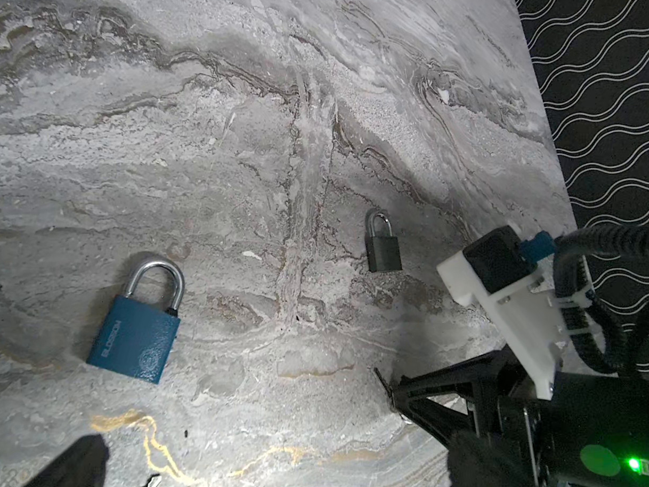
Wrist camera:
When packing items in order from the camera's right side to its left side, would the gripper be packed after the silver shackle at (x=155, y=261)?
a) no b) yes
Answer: a) no
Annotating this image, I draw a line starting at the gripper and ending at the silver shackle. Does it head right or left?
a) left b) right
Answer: a) left
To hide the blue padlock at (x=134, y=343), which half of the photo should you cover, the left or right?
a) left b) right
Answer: a) left
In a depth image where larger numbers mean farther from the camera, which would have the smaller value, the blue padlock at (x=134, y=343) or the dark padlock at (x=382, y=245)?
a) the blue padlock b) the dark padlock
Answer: a) the blue padlock
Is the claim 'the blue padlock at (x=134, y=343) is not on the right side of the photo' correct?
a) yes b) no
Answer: a) yes
